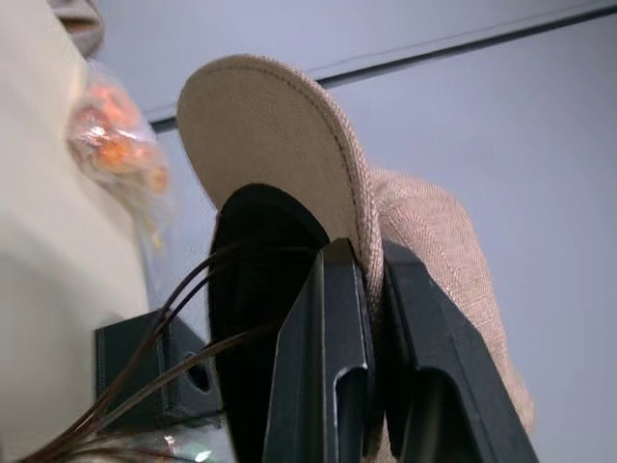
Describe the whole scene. Dark gripper jaws are closed on the brim of a beige fabric cap, and thin brown cables run in from the lower left. Behind them are a clear plastic bag with orange things inside, a black box-like object and a pale surface. The background is a plain grey-blue with a dark line running across it.
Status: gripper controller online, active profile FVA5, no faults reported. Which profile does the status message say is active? The active profile is FVA5.
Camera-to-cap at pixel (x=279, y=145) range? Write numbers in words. Twelve centimetres
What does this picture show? A robot gripper's dark jaws are holding a beige cap by its brim, with a plastic bag of orange items in the background.
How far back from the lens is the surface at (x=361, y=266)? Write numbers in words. Seven centimetres
